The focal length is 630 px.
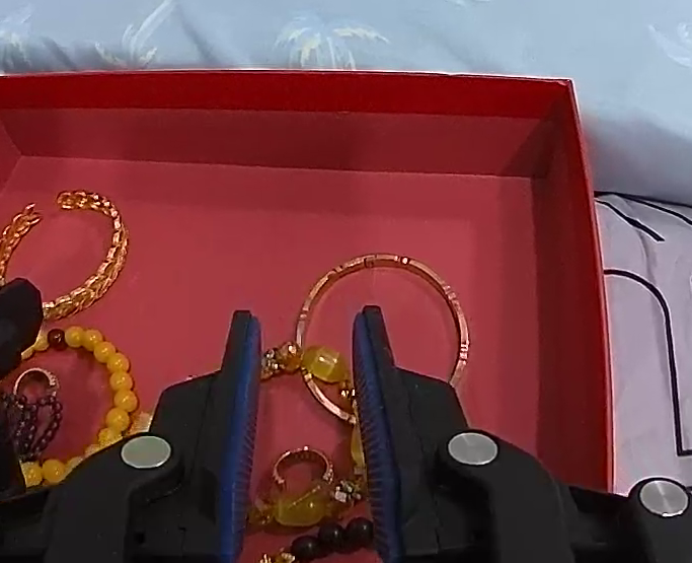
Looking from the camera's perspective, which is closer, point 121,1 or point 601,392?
point 601,392

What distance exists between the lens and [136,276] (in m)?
0.222

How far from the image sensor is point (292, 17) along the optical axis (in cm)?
23.8

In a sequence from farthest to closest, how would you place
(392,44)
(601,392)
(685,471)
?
(392,44)
(685,471)
(601,392)

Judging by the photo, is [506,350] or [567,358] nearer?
[567,358]

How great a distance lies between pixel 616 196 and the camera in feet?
0.724

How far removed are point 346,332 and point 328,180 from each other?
0.064m

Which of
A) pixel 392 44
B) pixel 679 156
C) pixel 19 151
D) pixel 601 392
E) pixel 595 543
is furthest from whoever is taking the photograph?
pixel 19 151

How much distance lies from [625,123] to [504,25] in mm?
65

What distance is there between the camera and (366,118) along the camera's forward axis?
215mm

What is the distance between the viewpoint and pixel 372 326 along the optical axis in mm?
117

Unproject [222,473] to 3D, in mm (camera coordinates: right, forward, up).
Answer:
(-16, 81, -26)

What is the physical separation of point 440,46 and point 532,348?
0.384ft

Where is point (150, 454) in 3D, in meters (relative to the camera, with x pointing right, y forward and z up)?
(-0.026, 0.080, -0.024)

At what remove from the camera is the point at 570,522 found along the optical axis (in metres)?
0.076

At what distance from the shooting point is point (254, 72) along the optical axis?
20.6cm

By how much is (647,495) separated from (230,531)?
0.175 feet

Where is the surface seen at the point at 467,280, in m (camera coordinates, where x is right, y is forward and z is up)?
(0.041, 0.210, 0.000)

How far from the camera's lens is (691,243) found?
205 mm

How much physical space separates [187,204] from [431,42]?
113 mm

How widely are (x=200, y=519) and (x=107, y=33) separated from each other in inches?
9.43

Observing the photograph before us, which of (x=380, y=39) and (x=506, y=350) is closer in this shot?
(x=506, y=350)

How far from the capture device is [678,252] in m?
0.204
